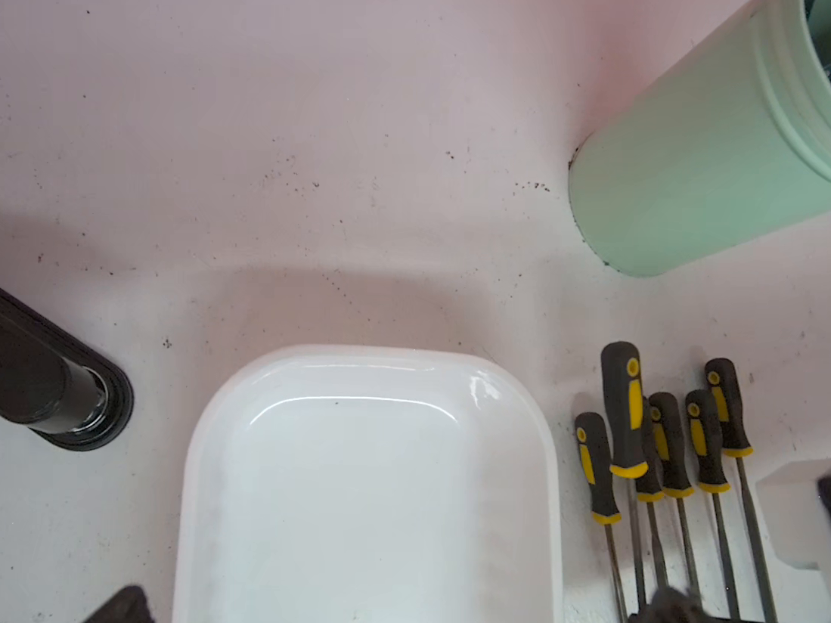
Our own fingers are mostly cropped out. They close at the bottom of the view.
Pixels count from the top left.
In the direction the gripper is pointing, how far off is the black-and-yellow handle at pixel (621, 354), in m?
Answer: 0.168
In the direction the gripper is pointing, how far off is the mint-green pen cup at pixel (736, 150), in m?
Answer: 0.182
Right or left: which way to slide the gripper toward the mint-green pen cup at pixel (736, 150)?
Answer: right
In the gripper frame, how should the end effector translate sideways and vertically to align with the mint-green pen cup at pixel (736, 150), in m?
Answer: right: 0.158, then up: 0.052
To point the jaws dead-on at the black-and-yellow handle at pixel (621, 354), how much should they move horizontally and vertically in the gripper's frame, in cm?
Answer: right: 11.8, then down: 4.2
